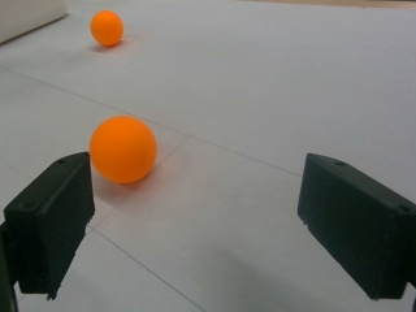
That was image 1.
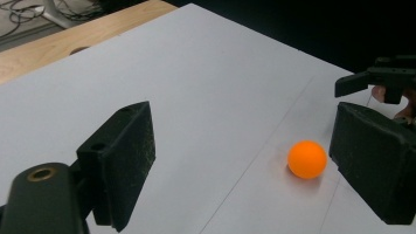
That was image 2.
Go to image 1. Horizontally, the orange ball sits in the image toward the left.
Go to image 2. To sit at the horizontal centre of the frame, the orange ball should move left.
